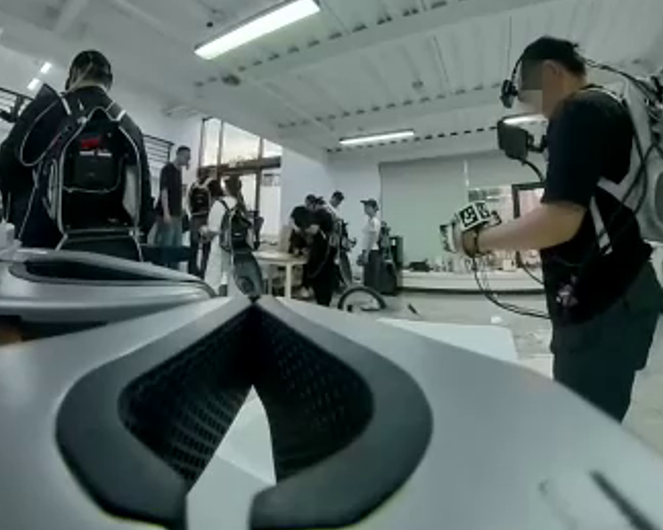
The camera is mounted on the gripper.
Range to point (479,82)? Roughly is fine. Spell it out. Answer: Eleven feet.
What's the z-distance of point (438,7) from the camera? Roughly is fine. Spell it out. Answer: Six feet.
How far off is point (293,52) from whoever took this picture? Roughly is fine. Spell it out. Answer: Eight feet.
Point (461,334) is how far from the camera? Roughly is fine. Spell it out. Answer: Five feet.
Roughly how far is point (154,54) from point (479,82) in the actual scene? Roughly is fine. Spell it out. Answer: Thirteen feet.
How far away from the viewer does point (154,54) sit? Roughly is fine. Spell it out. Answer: Seven feet.
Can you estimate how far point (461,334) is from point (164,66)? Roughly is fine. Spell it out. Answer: Twelve feet.
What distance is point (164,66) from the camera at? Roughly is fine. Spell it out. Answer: Eight feet.
